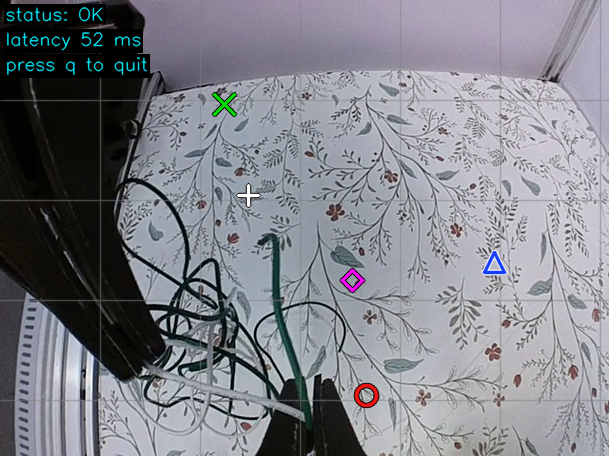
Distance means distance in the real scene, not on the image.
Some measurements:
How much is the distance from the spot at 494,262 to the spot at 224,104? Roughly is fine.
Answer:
381 mm
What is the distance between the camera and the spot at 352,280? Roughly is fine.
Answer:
290 mm
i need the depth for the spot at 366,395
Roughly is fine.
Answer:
242 mm
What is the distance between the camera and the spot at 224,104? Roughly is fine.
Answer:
409 mm
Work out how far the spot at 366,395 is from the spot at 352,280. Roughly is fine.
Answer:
104 mm
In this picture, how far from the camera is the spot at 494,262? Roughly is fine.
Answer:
288 mm
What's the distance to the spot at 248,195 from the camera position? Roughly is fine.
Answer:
338 mm
